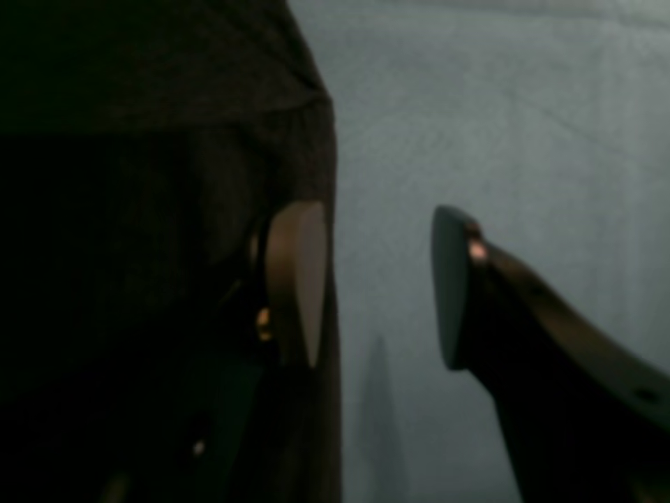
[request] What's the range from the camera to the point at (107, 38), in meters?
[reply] about 0.169 meters
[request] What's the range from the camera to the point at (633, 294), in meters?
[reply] about 0.190 meters
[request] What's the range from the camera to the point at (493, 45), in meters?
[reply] about 0.186 meters
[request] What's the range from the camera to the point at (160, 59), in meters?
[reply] about 0.171 meters
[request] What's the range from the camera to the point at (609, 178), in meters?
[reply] about 0.191 meters
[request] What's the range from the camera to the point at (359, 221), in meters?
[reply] about 0.176 meters
